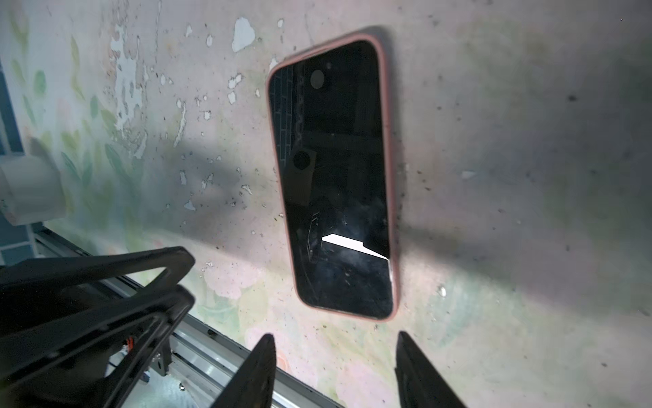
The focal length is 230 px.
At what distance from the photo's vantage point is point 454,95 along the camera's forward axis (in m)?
0.111

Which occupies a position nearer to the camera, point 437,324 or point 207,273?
point 437,324

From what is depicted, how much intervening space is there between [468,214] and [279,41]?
0.146 m

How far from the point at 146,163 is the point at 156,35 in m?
0.108

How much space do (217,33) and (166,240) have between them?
19.4cm

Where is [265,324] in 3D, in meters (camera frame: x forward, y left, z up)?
(0.205, 0.060, -0.093)

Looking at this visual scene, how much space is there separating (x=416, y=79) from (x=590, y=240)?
4.08 inches

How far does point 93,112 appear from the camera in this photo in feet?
0.835

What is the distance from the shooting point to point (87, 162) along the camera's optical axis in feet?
0.940

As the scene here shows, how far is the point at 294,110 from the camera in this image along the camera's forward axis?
13.7cm

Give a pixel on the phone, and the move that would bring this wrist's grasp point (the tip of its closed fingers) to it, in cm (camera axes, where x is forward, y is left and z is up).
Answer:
[335, 176], offset (4.1, -0.3, 7.1)

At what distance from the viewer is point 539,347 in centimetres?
11.8

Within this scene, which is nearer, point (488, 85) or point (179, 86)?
point (488, 85)

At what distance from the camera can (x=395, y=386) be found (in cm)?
16.0

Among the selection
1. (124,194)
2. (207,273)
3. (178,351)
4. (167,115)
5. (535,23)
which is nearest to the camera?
(535,23)

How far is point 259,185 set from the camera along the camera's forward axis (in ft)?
0.573

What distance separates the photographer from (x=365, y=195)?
13.1 centimetres

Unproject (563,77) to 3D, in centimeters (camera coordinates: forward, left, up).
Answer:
(9.4, -9.5, 5.2)
